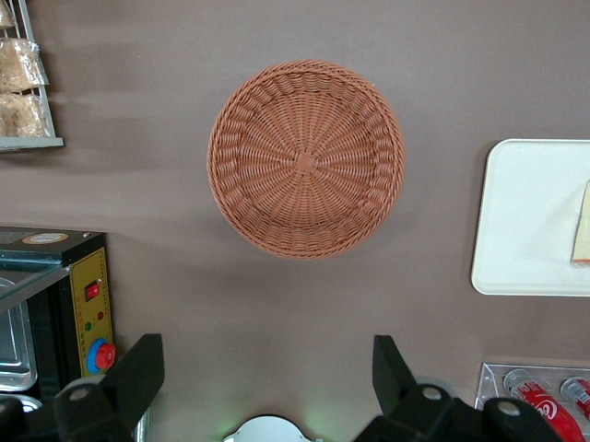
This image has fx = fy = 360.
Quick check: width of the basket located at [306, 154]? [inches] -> Side to side, the width of the basket located at [306, 154] is about 11.4 in.
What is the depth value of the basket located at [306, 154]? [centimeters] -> The basket located at [306, 154] is at a depth of 56.9 cm.
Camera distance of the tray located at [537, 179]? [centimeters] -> The tray located at [537, 179] has a depth from the camera of 57.7 cm.
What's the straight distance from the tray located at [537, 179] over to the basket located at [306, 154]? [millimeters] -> A string stretched from the tray located at [537, 179] to the basket located at [306, 154] would measure 378 mm.
